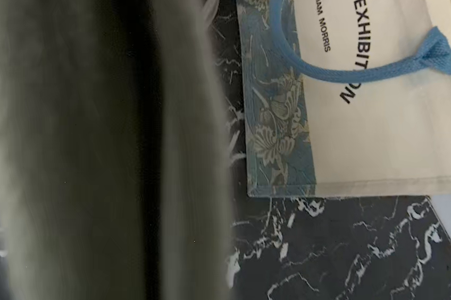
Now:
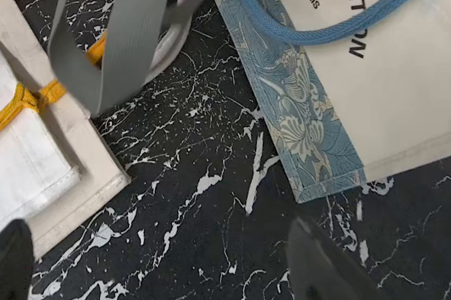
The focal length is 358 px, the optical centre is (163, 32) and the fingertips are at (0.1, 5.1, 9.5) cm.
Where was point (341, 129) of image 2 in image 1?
[308, 151]
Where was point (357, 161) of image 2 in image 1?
[312, 178]
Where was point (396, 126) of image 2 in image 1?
[354, 162]
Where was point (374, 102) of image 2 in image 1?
[344, 139]
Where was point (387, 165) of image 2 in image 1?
[336, 189]
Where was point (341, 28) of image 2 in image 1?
[341, 75]
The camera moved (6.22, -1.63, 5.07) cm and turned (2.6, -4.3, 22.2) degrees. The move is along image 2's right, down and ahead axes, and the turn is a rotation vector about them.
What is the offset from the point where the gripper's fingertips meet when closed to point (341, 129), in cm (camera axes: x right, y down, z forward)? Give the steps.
In image 1: (308, 151)
Lens distortion: small, but non-square pixels can throw off triangulation
Estimated depth ≈ 30.3 cm
Right of the camera ≈ 15.1 cm
Down from the camera ≈ 7.8 cm
Offset = (right, down, depth) - fingertips = (15.1, 7.8, 30.3) - (0.1, 5.1, 9.5) = (15.0, 2.7, 20.8) cm
Between the fingers? no
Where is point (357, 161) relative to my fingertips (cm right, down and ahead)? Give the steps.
In image 1: (312, 178)
Lens distortion: small, but non-square pixels can throw off triangulation
Estimated depth ≈ 29.0 cm
Right of the camera ≈ 15.7 cm
Down from the camera ≈ 9.8 cm
Offset = (right, down, depth) - fingertips = (15.7, 9.8, 29.0) - (0.1, 5.1, 9.5) = (15.6, 4.7, 19.5) cm
Between the fingers? no
